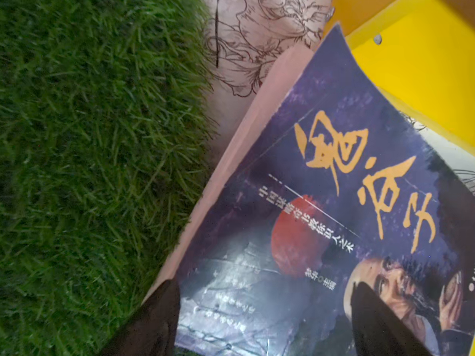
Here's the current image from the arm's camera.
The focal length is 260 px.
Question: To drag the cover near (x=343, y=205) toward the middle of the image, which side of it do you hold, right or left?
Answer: left

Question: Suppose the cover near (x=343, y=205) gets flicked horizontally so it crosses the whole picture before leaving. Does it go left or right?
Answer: left

